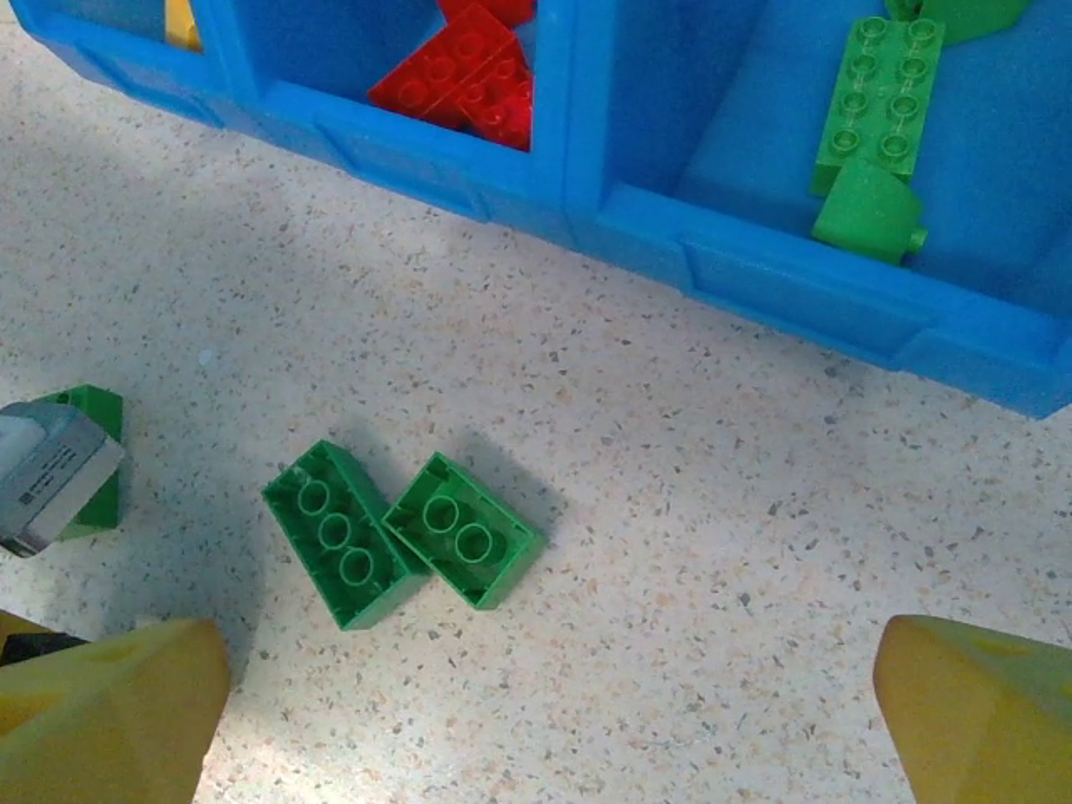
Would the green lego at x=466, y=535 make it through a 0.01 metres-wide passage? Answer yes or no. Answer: No
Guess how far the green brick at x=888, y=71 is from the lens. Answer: Around 0.230 metres.
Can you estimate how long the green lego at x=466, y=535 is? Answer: About 0.050 metres.
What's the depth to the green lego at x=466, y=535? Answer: The camera is 0.226 metres from the green lego at x=466, y=535.
